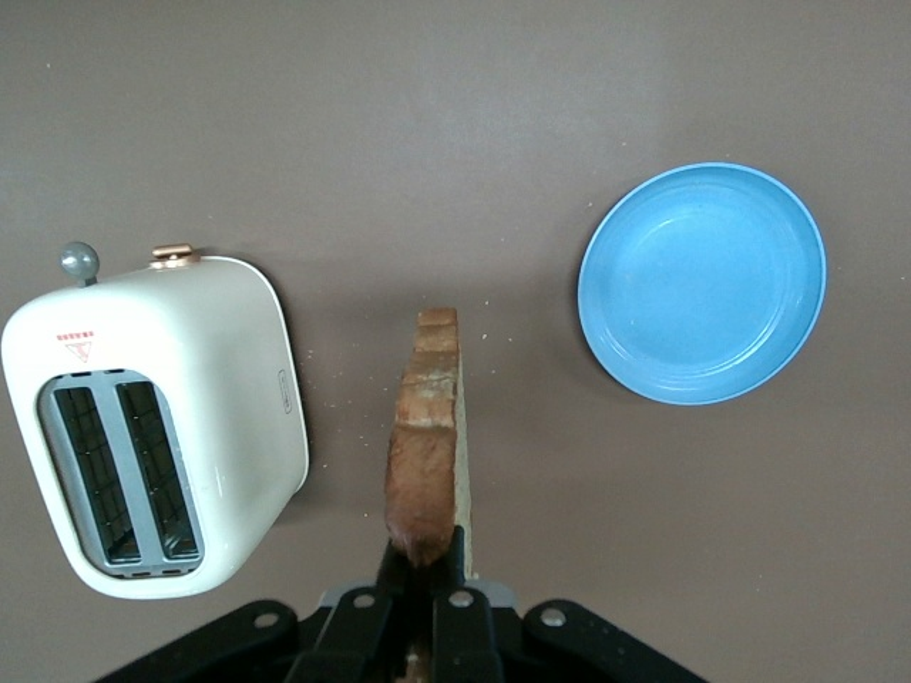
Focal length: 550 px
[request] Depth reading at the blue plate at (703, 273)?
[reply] Approximately 46.1 cm.
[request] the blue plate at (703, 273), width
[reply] Approximately 19.8 cm.
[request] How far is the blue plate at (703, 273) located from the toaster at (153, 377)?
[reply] Approximately 42.0 cm.
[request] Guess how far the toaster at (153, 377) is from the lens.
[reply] Approximately 33.9 cm.
